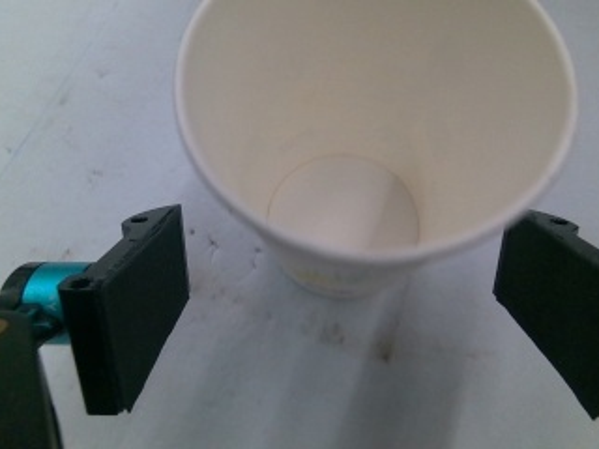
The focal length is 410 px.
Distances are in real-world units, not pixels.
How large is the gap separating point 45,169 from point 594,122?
0.22m

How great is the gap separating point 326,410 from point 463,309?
56 millimetres

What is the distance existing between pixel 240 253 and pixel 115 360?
76 mm

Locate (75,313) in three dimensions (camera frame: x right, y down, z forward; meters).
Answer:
(-0.037, 0.015, 0.067)

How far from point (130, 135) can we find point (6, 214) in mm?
53

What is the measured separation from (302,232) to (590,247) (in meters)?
0.09

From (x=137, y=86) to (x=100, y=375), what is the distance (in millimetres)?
138

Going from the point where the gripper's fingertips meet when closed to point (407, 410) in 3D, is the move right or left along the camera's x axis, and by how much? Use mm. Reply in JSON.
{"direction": "right", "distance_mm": 22}

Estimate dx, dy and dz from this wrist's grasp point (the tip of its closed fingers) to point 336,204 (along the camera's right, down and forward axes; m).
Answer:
(0.002, -0.015, 0.037)

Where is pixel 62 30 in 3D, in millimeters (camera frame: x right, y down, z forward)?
(-109, -89, 187)

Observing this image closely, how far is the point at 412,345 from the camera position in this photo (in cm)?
13.1

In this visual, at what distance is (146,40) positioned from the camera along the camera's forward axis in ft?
0.60

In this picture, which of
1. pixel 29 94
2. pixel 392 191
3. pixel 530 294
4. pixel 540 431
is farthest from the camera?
pixel 29 94

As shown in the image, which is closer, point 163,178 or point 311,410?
point 311,410

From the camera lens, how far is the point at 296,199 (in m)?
0.15

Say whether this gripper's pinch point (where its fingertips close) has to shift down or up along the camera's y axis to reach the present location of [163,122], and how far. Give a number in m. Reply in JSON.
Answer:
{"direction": "up", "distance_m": 0.049}

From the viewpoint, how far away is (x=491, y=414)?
12.2 centimetres

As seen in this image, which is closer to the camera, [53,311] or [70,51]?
[53,311]

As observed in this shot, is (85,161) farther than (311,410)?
Yes

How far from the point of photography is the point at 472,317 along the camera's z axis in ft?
0.44

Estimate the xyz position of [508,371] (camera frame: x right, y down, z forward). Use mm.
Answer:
(66, 47, 127)

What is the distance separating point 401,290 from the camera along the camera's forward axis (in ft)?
0.45

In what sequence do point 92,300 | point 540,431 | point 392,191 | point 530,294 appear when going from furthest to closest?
point 392,191, point 540,431, point 530,294, point 92,300

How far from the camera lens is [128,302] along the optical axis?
2.95 inches

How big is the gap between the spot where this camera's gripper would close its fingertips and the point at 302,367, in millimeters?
42

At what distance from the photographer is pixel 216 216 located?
0.492ft

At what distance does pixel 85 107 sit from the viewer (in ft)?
0.56
